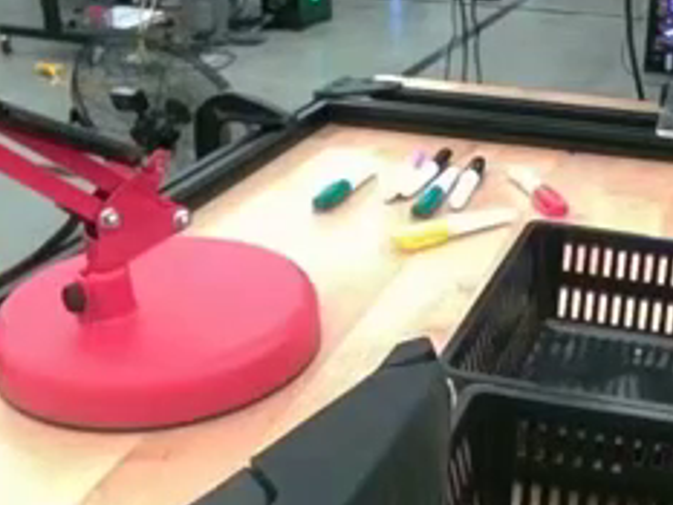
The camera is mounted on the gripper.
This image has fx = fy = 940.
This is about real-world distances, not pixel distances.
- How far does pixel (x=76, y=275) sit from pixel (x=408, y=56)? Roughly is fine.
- 300 cm
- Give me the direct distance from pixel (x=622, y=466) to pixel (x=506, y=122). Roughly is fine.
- 49 cm
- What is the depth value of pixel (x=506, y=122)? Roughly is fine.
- 77 cm
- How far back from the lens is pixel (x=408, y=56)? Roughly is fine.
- 336 cm
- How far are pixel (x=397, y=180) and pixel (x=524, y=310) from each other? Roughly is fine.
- 26 cm
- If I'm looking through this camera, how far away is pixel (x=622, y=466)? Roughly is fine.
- 32 cm
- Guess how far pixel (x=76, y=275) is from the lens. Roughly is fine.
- 48 cm
